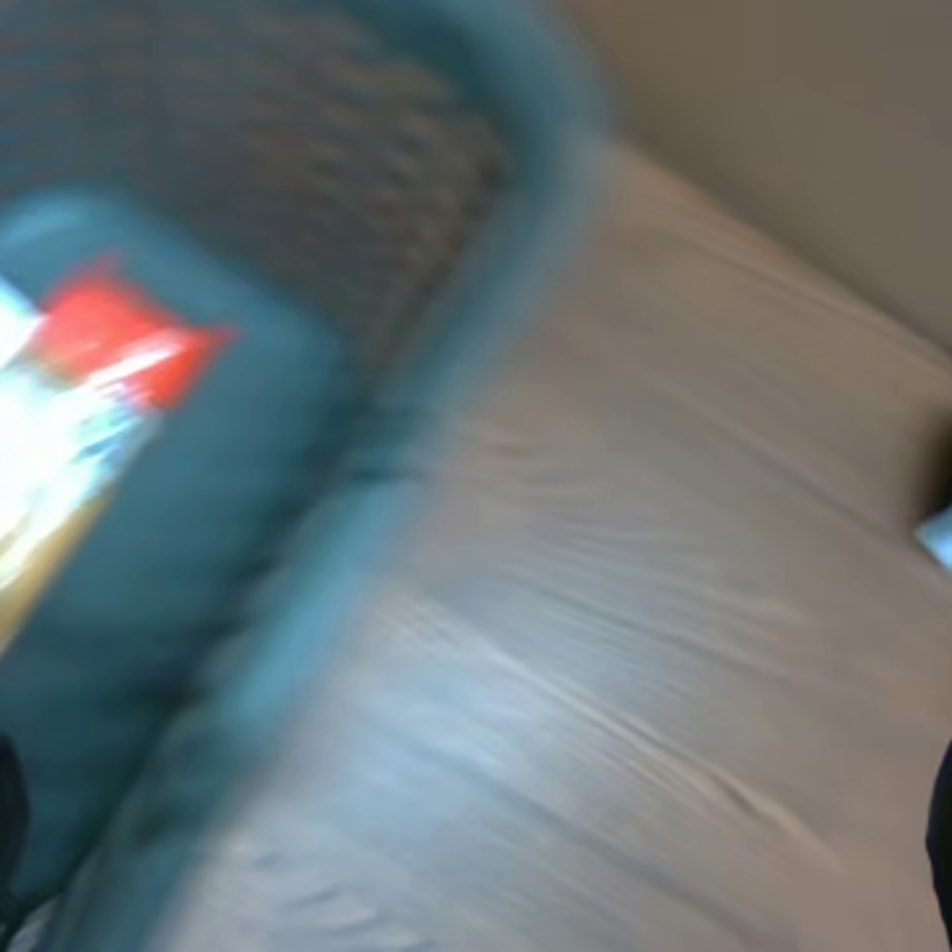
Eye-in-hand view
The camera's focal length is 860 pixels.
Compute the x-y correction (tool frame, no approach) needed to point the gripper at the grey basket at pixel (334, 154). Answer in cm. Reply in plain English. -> Needs 6 centimeters to the left and 3 centimeters up to point at the grey basket.
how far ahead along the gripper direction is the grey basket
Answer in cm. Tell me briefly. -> Around 34 centimeters forward.
